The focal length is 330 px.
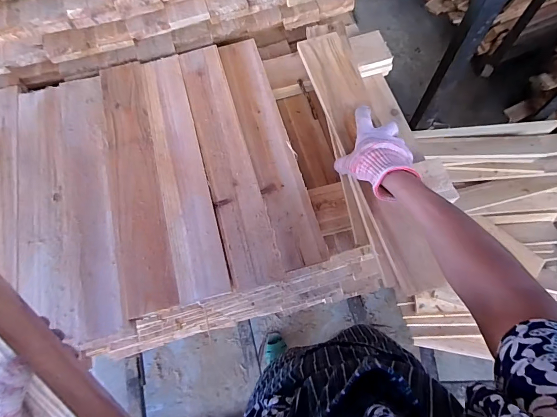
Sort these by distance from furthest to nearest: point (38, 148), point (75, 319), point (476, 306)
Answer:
point (38, 148)
point (75, 319)
point (476, 306)

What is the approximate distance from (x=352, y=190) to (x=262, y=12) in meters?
0.449

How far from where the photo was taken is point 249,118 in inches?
24.54

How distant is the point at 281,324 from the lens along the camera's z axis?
1.345 m

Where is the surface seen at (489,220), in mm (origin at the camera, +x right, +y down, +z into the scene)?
(728, 43, 1134)

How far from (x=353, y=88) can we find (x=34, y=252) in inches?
24.13

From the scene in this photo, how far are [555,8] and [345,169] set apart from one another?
1728mm

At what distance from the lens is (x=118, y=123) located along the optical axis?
24.39 inches

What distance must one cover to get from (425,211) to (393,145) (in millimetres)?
125

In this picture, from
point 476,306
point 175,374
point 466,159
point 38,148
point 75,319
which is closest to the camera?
point 476,306

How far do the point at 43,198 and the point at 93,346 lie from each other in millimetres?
265

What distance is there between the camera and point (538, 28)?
1.471 meters

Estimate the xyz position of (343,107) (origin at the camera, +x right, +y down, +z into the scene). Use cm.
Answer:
(11.5, -17.9, 58.5)

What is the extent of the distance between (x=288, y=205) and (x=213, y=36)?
1.376 feet

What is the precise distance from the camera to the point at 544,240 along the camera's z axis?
3.745ft

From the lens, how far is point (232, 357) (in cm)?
130.9

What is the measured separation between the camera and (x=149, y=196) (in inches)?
22.13

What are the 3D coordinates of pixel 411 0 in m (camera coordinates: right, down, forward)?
(0.825, -1.288, 2.032)

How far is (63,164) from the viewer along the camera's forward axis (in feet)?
1.935

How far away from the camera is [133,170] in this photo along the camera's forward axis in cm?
58.3

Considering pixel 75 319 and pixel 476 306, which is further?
pixel 75 319

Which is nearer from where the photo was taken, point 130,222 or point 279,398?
point 279,398

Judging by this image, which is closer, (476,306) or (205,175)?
(476,306)
